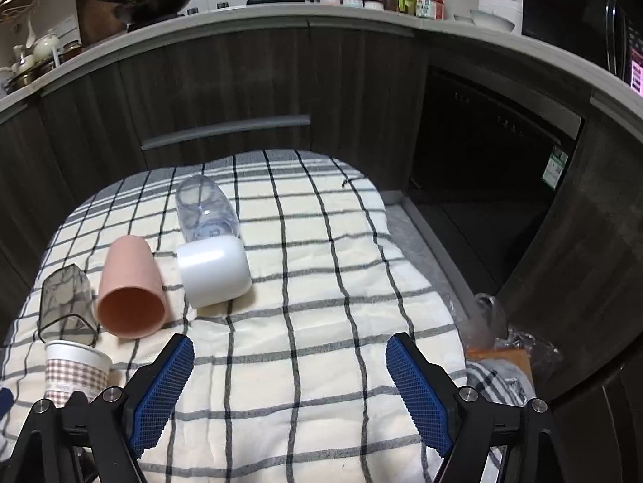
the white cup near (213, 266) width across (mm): 64
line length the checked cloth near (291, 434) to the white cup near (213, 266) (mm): 163
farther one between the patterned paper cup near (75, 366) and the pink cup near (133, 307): pink cup
